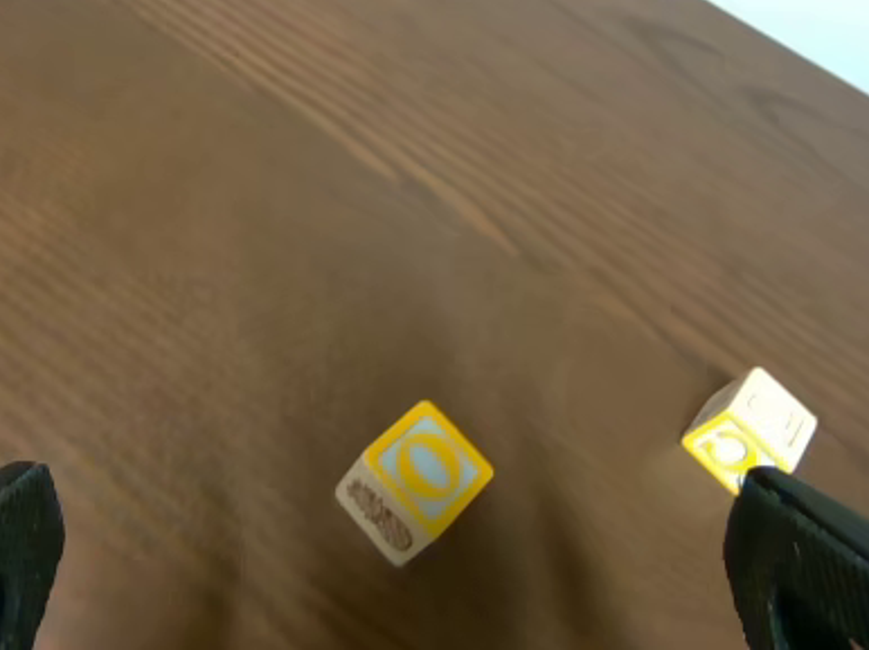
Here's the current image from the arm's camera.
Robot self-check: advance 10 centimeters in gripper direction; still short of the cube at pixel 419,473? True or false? False
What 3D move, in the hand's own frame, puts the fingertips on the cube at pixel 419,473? 0.9 centimeters to the right / 7.2 centimeters down / 8.1 centimeters forward
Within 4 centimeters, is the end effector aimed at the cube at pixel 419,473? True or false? False
